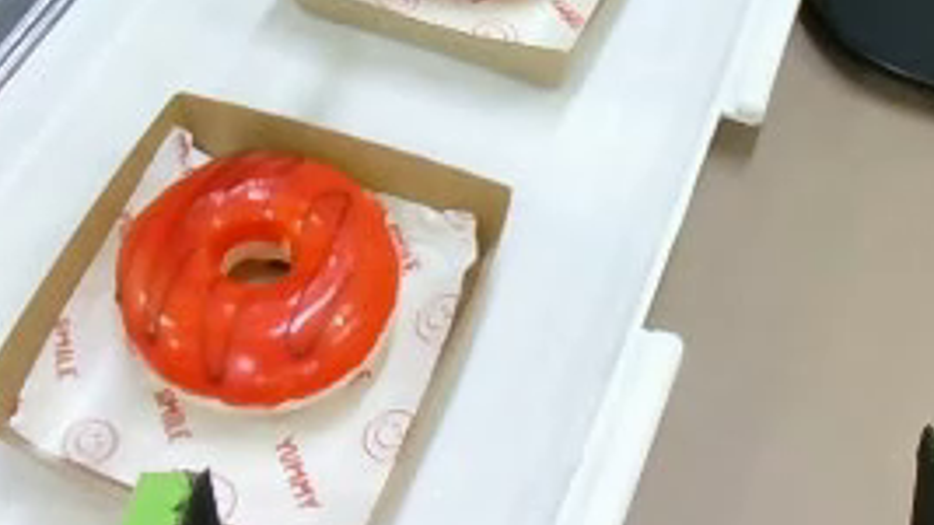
To slip past the donut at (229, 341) without contact, should the gripper travel along the left or right part of the frame? Return JSON.
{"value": "right"}
Suppose the image is mirrored so that its left and right trade places. Is the donut then on the left or right side? Return JSON.
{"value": "right"}
